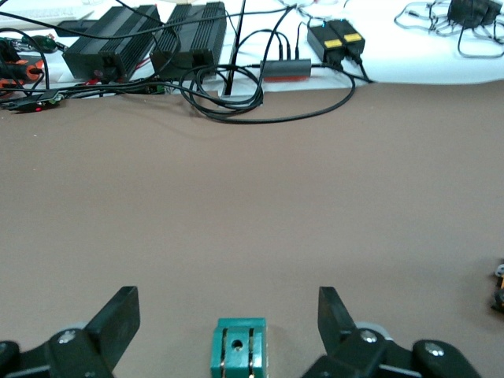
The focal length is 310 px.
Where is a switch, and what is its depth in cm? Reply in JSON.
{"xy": [239, 353], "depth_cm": 23.4}
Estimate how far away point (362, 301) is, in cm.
29.8
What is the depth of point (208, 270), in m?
0.33
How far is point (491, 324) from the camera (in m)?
0.28
